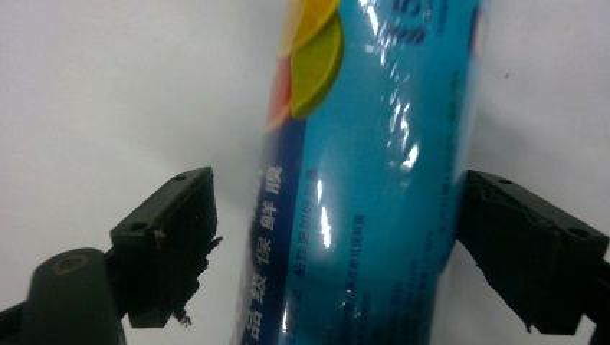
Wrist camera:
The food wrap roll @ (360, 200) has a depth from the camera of 6.8 cm.
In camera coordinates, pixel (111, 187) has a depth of 13.4 cm.
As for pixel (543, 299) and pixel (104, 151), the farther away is pixel (104, 151).
